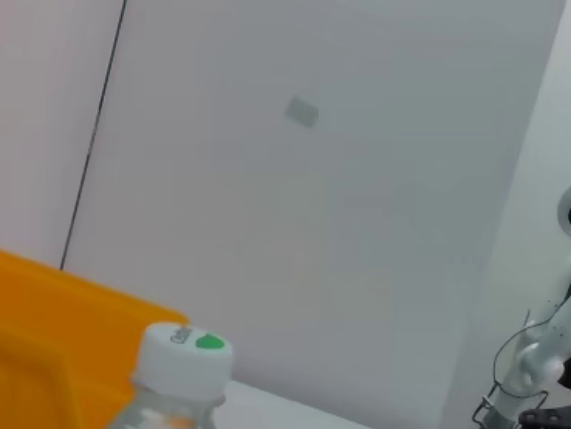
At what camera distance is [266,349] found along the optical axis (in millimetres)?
921

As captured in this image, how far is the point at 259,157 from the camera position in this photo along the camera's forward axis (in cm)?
90.9

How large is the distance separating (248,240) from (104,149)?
17.3 centimetres

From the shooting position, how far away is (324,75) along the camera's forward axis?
888 mm

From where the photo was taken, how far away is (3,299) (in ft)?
2.031

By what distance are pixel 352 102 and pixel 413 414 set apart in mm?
300

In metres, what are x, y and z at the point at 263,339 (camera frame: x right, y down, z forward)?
(-0.021, 0.123, 0.922)

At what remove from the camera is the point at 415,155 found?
87.3cm

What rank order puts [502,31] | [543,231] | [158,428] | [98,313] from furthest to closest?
[543,231] > [502,31] > [98,313] > [158,428]

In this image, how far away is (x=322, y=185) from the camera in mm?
896

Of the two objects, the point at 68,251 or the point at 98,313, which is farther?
the point at 68,251

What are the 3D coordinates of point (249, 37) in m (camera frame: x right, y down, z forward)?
(-0.034, -0.168, 0.902)

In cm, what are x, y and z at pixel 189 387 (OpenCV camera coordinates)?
(-3.1, 5.6, 30.2)

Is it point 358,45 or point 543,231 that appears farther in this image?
point 543,231

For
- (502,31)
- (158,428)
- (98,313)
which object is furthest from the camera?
(502,31)

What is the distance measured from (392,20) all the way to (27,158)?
0.351 meters

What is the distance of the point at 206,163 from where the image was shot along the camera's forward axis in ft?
3.024

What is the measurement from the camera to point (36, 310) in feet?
2.009

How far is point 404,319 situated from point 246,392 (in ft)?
0.535

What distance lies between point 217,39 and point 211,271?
0.740ft

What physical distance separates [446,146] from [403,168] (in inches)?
1.73

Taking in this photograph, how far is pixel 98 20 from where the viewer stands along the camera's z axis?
35.04 inches

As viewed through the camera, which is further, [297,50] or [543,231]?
[543,231]
